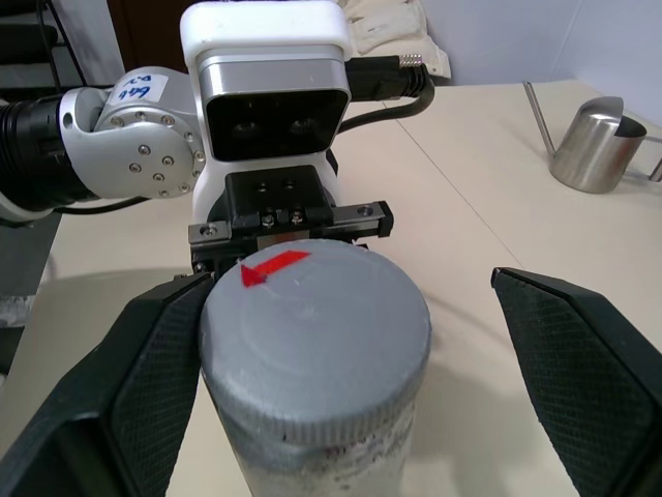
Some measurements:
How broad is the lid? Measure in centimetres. 4.6 centimeters
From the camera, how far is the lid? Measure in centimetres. 7.9 centimeters
